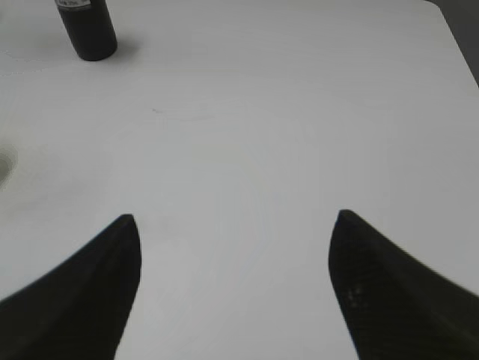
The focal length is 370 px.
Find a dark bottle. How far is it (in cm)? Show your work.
Position in the image: (85, 18)
Edges: (68, 33), (110, 19)
Span in the image = sqrt((110 - 68)^2 + (33 - 19)^2) = 44 px
True span ≈ 5.6 cm
Depth = focal length * true span / span in the image = 370 * 5.6 / 44 = 47.1 cm
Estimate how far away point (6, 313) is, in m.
0.066
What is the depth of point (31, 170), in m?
0.394
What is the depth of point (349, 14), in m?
0.573
